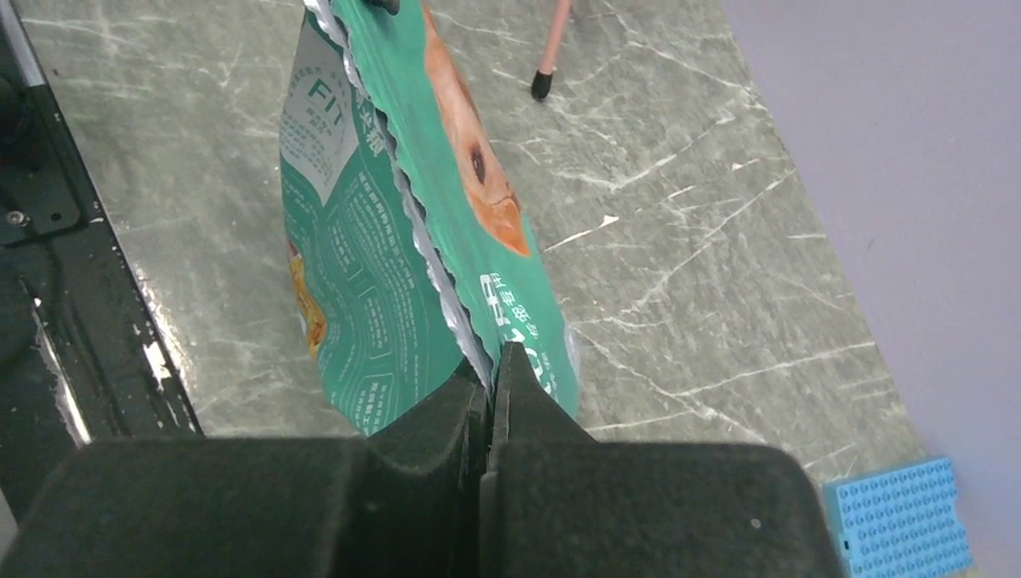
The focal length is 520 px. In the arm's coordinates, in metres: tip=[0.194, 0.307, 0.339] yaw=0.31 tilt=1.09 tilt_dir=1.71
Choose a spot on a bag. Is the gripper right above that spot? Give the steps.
Bag: at (363, 237)
Going straight down, the gripper lands at: (396, 377)
Gap right in the picture: about -0.039 m
Gap up in the picture: about 0.050 m
Picture right, in the arm's axes = (cos(yaw), sin(yaw)) = (cos(0.31), sin(0.31)) = (0.952, 0.305)
Picture up, in the arm's axes = (-sin(yaw), cos(yaw)) = (-0.305, 0.952)
Move = gap right * picture right + gap up * picture up = -0.039 * (0.952, 0.305) + 0.050 * (-0.305, 0.952) = (-0.052, 0.036) m
New position = tip + move = (0.194, 0.307) + (-0.052, 0.036) = (0.142, 0.343) m
Length of the move = sqrt((-0.052)^2 + 0.036^2) = 0.063 m
Lined up (within 0.02 m)? 0.063 >= 0.02, so no
